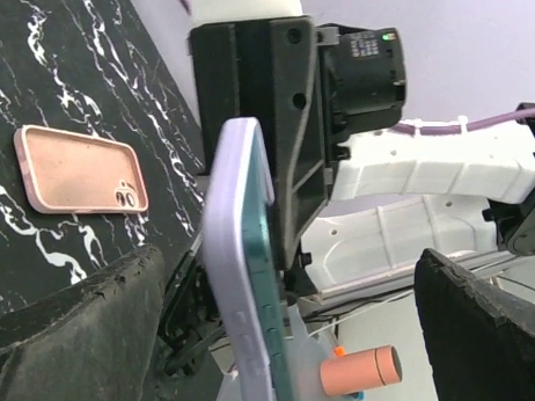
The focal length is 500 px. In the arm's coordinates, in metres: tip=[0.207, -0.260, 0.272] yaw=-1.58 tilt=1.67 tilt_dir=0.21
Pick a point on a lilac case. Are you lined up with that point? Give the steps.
Lilac case: pixel (224, 252)
Spot straight below the gripper: (260, 262)
Error right in the image ≈ -0.011 m
Error up in the image ≈ -0.003 m
Image right, in the arm's axes = (cos(yaw), sin(yaw)) = (cos(-1.58), sin(-1.58)) = (-0.009, -1.000)
Image up, in the arm's axes = (-sin(yaw), cos(yaw)) = (1.000, -0.009)
Move = error right · image right + error up · image up = -0.011 · (-0.009, -1.000) + (-0.003) · (1.000, -0.009) = (-0.003, 0.011) m
Goal = tip + move = (0.207, -0.260) + (-0.003, 0.011) = (0.204, -0.249) m
Length of the move = √((-0.003)² + 0.011²) = 0.011 m
Lined up (within 0.02 m)? 0.011 < 0.02, so yes
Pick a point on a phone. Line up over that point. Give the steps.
Phone: pixel (81, 168)
Spot straight below the gripper: (260, 262)
Error right in the image ≈ 0.057 m (measured in the arm's xy plane; from this camera angle, the point appears left of the landing spot)
Error up in the image ≈ 0.280 m
Image right, in the arm's axes = (cos(yaw), sin(yaw)) = (cos(-1.58), sin(-1.58)) = (-0.009, -1.000)
Image up, in the arm's axes = (-sin(yaw), cos(yaw)) = (1.000, -0.009)
Move = error right · image right + error up · image up = 0.057 · (-0.009, -1.000) + 0.280 · (1.000, -0.009) = (0.279, -0.060) m
Goal = tip + move = (0.207, -0.260) + (0.279, -0.060) = (0.486, -0.320) m
Length of the move = √(0.279² + (-0.060)²) = 0.285 m
Lined up before the move (within 0.02 m)? 0.285 ≥ 0.02, so no
